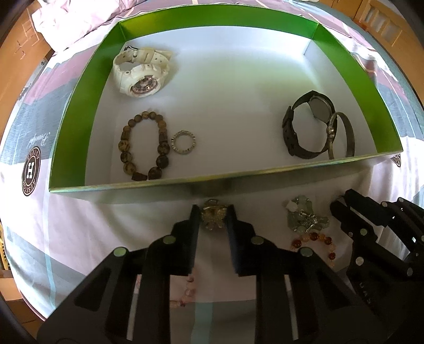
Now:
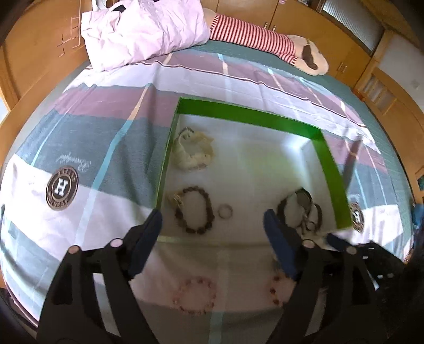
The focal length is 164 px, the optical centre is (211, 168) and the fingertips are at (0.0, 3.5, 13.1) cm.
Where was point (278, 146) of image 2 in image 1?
[268, 52]
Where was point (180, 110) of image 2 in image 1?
[124, 36]
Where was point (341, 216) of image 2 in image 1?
[383, 133]
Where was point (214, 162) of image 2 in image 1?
[175, 78]
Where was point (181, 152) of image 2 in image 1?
[116, 72]
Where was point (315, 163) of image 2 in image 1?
[327, 68]
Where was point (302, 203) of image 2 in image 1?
[320, 115]
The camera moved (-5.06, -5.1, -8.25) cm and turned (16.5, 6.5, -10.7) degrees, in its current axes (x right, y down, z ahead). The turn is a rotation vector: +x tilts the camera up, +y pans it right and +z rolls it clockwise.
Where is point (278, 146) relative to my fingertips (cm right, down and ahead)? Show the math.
Match in image 1: (268, 52)
Lens distortion: too large to triangulate
Depth by eye: about 31.5 cm
Right of the camera: about 13.7 cm
Down from the camera: about -4.5 cm
Offset = (right, down, depth) - fingertips = (13.7, -4.5, 31.5) - (0.0, 3.5, 13.1) = (13.7, -8.0, 18.4) cm
Between the fingers? no
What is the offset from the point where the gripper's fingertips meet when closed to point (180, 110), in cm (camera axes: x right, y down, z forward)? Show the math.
Match in image 1: (124, 36)
Lens distortion: too large to triangulate
Depth by eye: about 24.1 cm
Right of the camera: about -5.0 cm
Down from the camera: about -9.1 cm
Offset = (right, down, depth) - fingertips = (-5.0, -9.1, 24.1) - (0.0, 3.5, 13.1) = (-5.0, -12.6, 11.0) cm
Between the fingers? no
